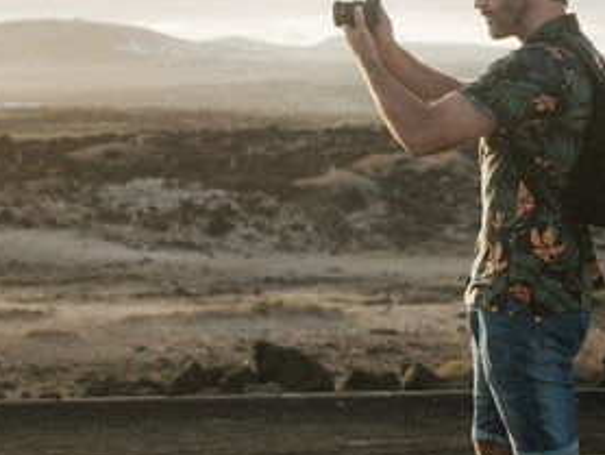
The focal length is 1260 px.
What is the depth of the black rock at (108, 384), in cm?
1064.8
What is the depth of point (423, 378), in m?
9.570
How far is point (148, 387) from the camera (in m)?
10.492
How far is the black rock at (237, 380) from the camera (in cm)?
1036.7
